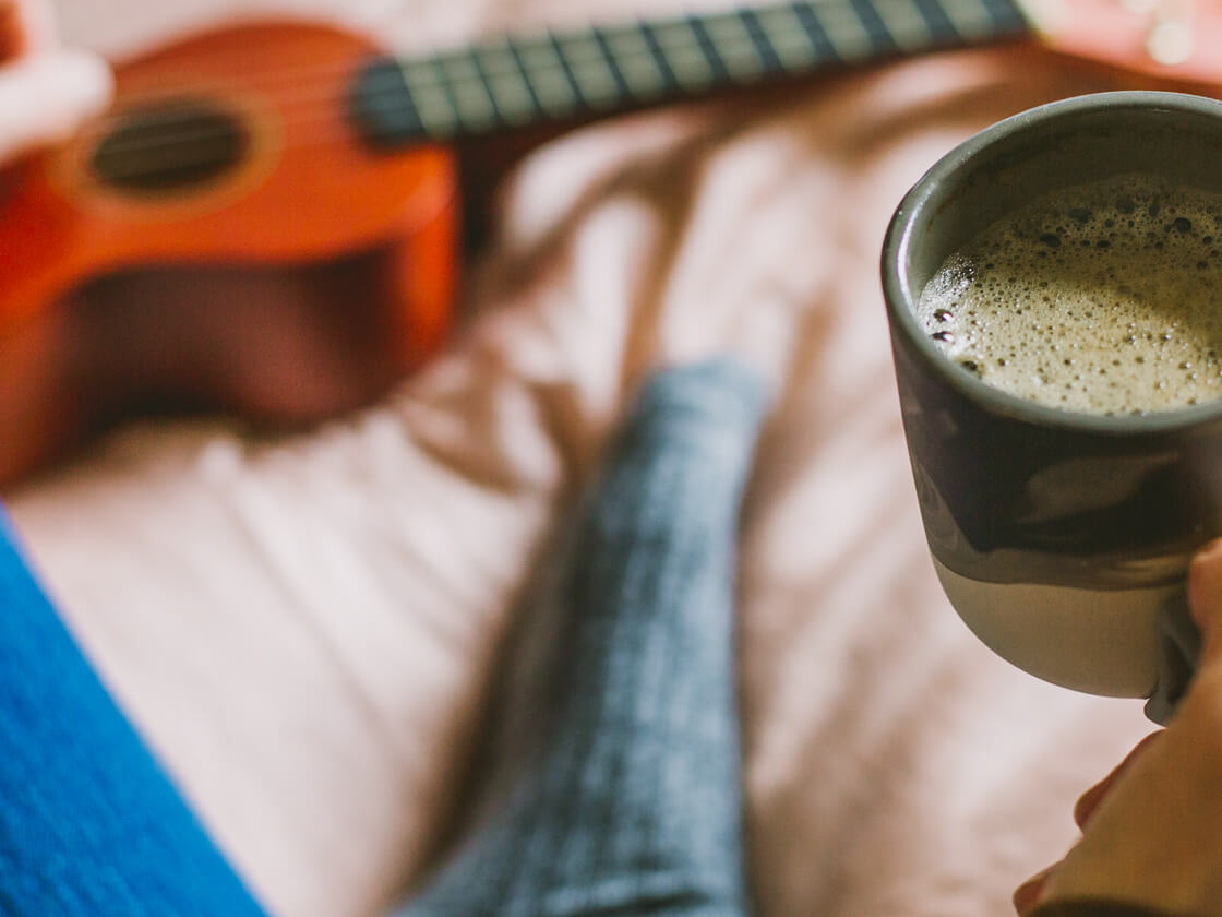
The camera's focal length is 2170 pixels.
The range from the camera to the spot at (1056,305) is 39.1 centimetres.
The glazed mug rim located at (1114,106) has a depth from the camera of 38.3 centimetres.
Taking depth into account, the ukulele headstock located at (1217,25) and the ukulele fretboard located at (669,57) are 19.0 centimetres apart.
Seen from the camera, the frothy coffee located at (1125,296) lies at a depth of 39.2 centimetres.
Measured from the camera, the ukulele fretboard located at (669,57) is 76.8 centimetres away.
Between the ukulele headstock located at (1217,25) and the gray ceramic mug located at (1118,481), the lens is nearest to the gray ceramic mug.
